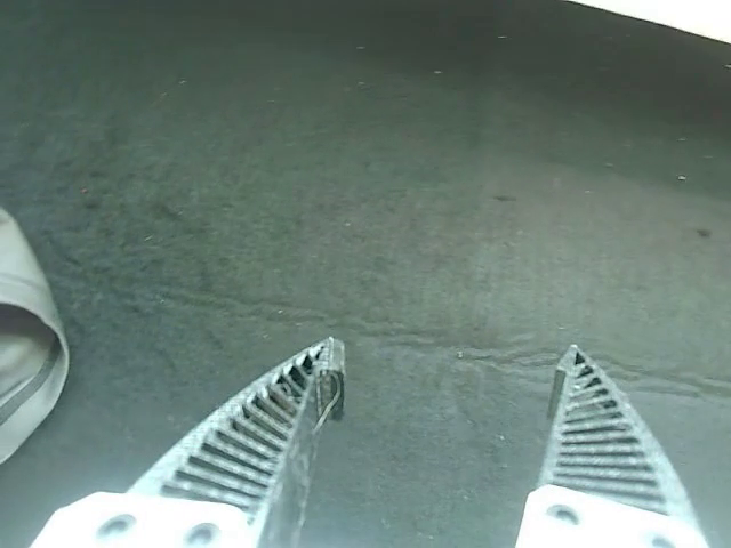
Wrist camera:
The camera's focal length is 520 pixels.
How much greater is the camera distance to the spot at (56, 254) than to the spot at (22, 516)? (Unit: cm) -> 4.5 centimetres, approximately.
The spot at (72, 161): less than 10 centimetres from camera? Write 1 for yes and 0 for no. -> 0
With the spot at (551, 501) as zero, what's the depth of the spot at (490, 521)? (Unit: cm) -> 19.0 centimetres more distance.
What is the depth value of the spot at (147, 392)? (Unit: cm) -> About 26.8 centimetres from the camera.
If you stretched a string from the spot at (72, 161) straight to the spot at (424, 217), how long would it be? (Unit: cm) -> Around 21.3 centimetres, point to point.
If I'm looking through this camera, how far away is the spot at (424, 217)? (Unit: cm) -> 32.5 centimetres.
